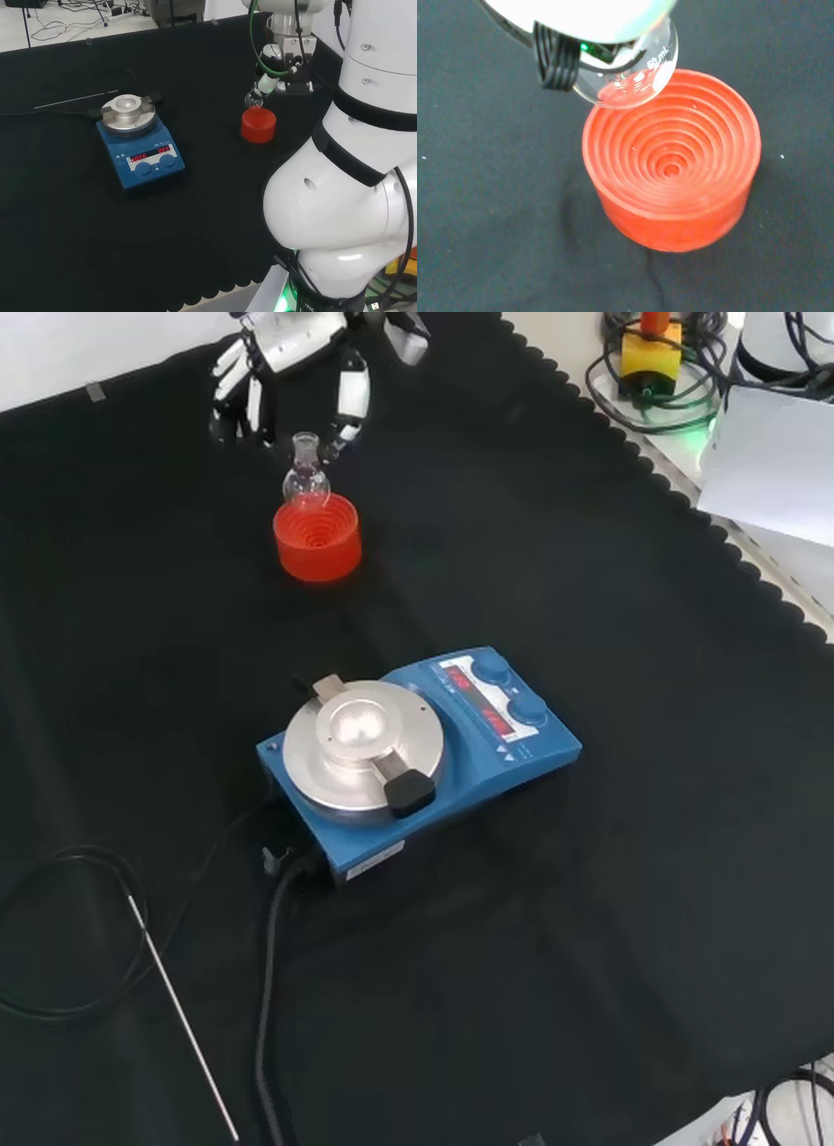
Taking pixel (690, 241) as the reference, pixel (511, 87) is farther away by 97 mm.
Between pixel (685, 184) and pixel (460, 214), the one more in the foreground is pixel (685, 184).
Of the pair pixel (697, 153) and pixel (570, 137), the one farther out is pixel (570, 137).
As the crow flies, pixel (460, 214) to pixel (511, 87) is 109 mm.
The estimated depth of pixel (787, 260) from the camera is 229 mm.
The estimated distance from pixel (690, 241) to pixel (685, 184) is 31 mm.
